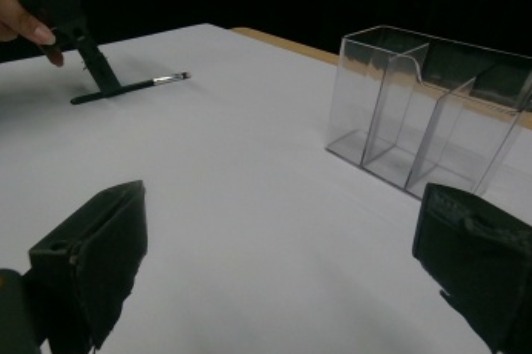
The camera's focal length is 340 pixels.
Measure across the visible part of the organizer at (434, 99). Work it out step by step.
True span ≈ 12.1 cm
Edges: (418, 197), (452, 41)
Apparent span = sqrt((452 - 418)^2 + (197 - 41)^2) = 160 px
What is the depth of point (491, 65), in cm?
23.7
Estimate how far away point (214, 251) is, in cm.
22.1
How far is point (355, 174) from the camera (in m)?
0.29
